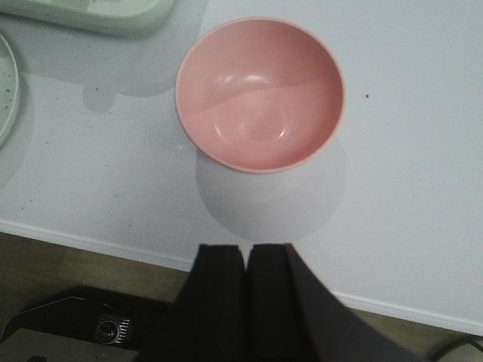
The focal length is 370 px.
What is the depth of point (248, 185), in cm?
33.4
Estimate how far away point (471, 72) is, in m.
0.366
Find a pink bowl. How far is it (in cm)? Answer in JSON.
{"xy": [260, 86], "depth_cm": 34.7}
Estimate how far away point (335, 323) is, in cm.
7.4
